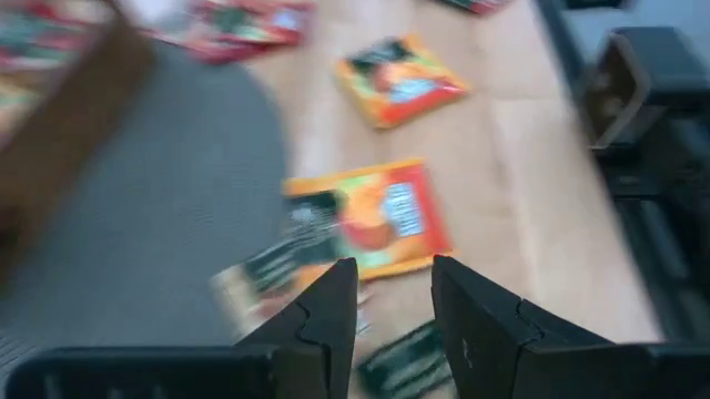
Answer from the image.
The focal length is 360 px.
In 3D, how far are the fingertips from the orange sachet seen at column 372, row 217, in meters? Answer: I estimate 0.074 m.
